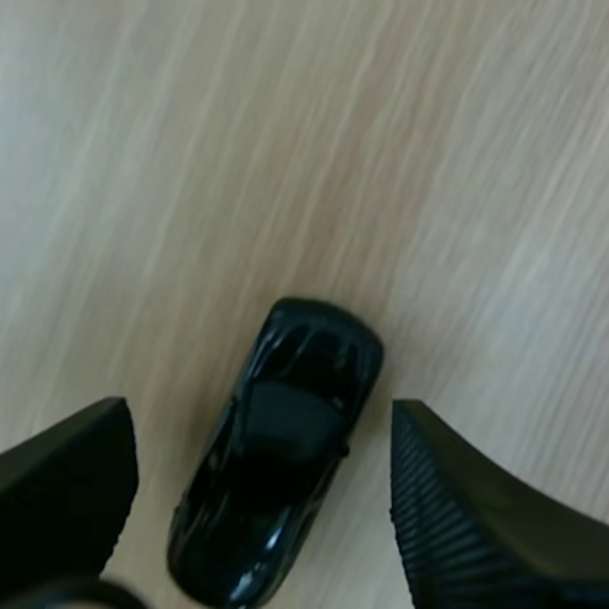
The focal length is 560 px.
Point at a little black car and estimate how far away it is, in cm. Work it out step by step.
Position in the image: (278, 472)
Endpoints: (216, 430), (330, 484)
Span in pixels = sqrt((330 - 216)^2 + (484 - 430)^2) = 126 px
True span ≈ 2.7 cm
Depth = focal length * true span / span in pixels = 560 * 2.7 / 126 = 12.0 cm
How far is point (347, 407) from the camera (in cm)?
11.9
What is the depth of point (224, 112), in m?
0.127
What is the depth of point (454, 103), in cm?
12.9
